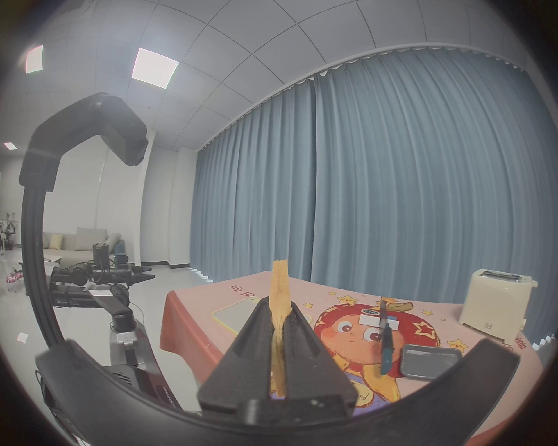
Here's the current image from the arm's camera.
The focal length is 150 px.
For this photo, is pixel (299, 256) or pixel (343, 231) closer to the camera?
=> pixel (343, 231)
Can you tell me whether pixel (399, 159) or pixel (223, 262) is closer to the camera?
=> pixel (399, 159)
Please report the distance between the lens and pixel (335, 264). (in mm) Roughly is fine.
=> approximately 1115 mm
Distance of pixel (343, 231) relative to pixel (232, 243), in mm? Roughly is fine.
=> approximately 1479 mm
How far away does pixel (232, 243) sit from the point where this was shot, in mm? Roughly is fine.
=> approximately 2021 mm
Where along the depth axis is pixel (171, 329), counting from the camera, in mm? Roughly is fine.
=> approximately 391 mm
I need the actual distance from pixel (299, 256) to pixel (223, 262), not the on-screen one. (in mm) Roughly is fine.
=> approximately 1350 mm
